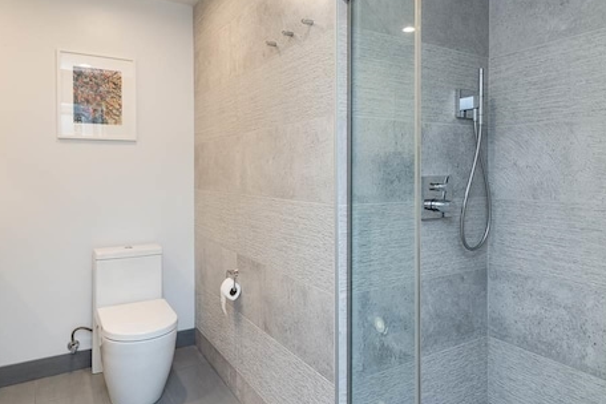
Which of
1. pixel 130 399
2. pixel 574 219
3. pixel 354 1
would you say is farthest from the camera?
pixel 130 399

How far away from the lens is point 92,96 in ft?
8.31

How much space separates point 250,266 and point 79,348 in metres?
1.41

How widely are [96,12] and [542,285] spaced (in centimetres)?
299

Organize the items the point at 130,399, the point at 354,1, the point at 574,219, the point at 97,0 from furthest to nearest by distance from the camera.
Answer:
the point at 97,0 > the point at 130,399 > the point at 574,219 > the point at 354,1

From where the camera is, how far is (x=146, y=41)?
2.70 metres

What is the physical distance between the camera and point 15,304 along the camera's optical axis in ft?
7.81

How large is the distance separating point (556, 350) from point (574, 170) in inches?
30.8

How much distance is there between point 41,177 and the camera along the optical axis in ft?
7.96

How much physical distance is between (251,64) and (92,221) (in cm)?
151

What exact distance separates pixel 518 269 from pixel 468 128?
711 millimetres

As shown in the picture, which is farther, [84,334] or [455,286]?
[84,334]

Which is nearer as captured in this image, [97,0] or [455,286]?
[455,286]

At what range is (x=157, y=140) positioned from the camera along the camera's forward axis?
2.78 metres

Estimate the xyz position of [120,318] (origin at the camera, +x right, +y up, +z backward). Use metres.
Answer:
(-1.02, -0.65, -2.20)

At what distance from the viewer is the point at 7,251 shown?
2.34 meters

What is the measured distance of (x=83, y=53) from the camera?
2488mm

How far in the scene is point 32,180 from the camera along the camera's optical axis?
240 centimetres

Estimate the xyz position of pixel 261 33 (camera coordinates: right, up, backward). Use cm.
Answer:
(-21, 85, -198)

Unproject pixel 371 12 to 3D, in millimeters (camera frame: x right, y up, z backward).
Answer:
(246, 690, -1452)

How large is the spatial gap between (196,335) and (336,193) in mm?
2000

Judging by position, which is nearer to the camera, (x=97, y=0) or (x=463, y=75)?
(x=463, y=75)

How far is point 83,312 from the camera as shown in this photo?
2575mm
